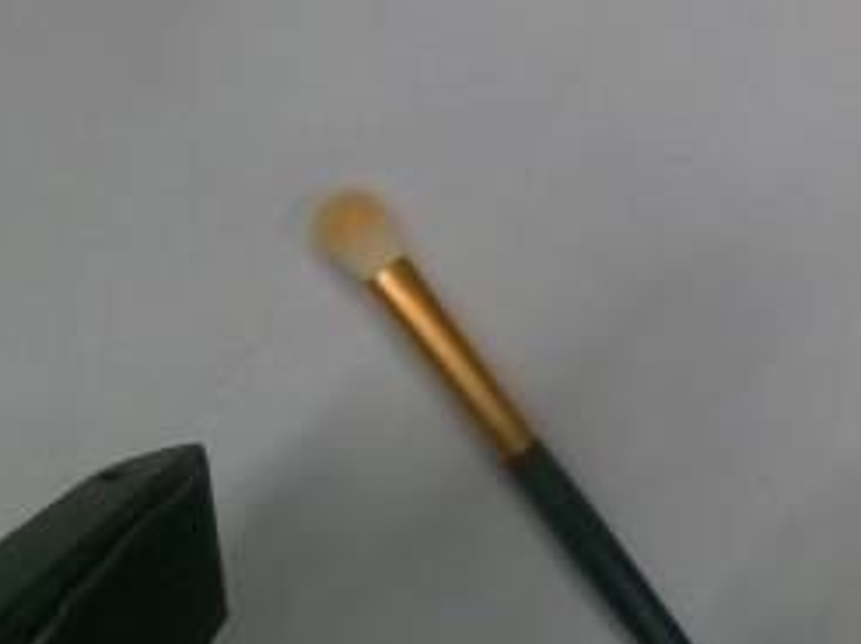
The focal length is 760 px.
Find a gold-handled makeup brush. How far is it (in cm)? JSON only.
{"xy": [358, 236], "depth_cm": 11.7}
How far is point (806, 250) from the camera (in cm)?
13.8
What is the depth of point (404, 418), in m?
0.124
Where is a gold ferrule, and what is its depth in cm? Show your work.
Position in the image: (400, 288)
Opposite edges: (385, 267), (522, 449)
Size in the image = √((522 − 385)² + (449 − 267)²) = 228 px
Real size ≈ 3.6 cm
Depth = focal length × real size ÷ size in the image = 760 × 3.6 ÷ 228 = 12.0 cm
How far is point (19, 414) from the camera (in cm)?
11.3
